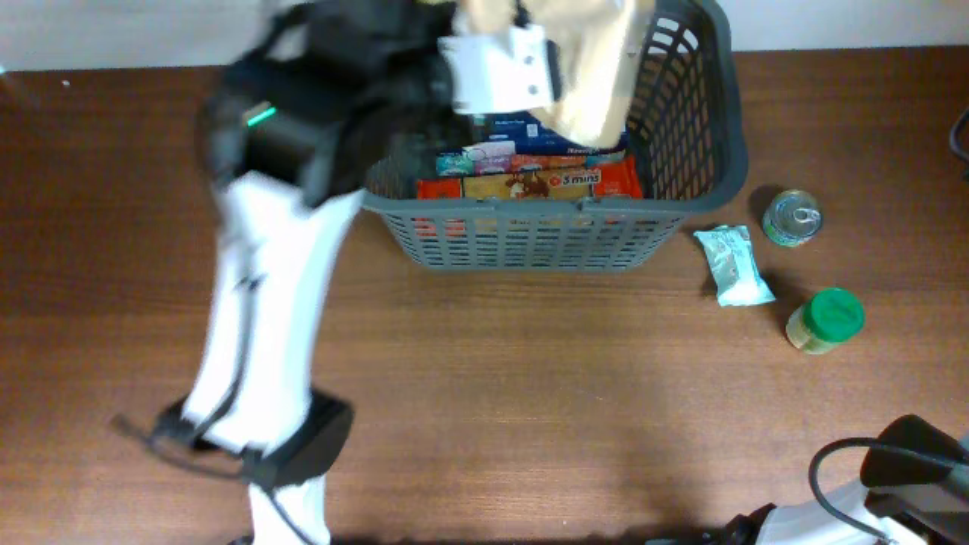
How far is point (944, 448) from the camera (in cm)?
42.8
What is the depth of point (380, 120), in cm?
39.2
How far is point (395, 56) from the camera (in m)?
0.450
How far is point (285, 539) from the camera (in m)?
0.605
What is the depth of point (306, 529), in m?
0.619
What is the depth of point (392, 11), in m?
0.403
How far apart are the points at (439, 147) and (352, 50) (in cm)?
14.6
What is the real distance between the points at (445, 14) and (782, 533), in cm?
54.8
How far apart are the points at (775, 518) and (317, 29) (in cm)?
60.2
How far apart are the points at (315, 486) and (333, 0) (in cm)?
39.9
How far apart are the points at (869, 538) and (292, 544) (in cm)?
47.6
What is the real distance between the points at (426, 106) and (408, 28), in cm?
6.8
